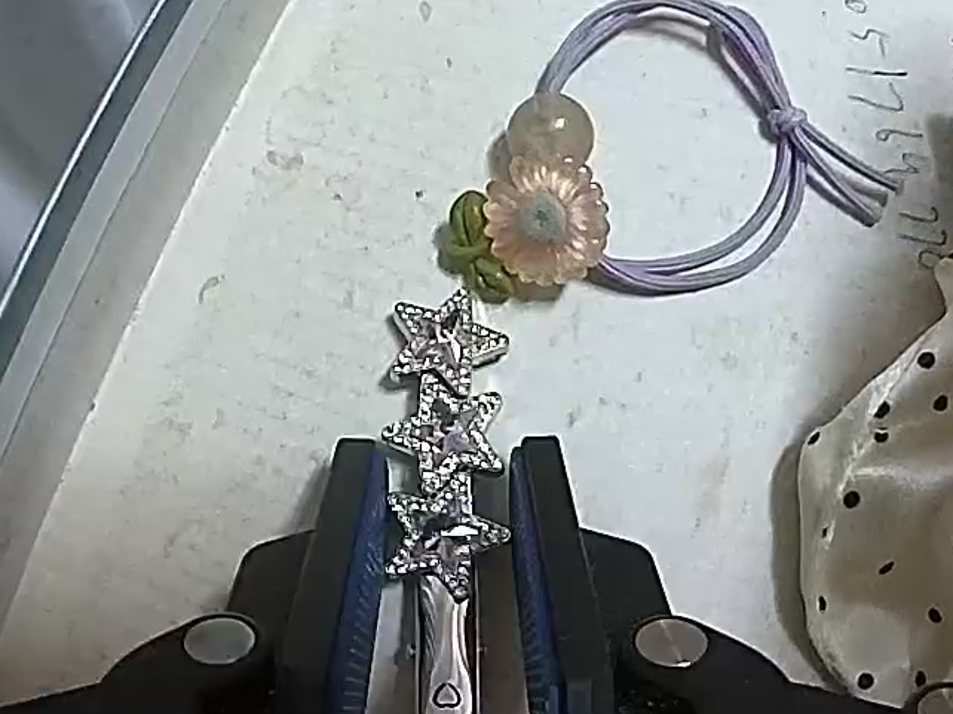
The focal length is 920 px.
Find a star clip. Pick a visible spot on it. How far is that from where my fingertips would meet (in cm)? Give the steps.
Where the fingertips would meet: at (448, 465), depth ≈ 13.1 cm
Star clip: at (444, 345), depth ≈ 13.2 cm
Forward = object depth − fingertip depth = 13.2 − 13.1 = 0.1 cm
Right of the fingertips ≈ -0.1 cm
Down from the fingertips ≈ -1.8 cm
Distance = √(forward² + right² + down²) = √(0.1² + (-0.1)² + (-1.8)²) = 1.8 cm
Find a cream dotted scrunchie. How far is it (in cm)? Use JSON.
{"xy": [931, 606], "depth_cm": 11.0}
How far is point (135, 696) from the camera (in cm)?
6.6
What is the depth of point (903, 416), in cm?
11.4
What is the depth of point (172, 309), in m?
0.134
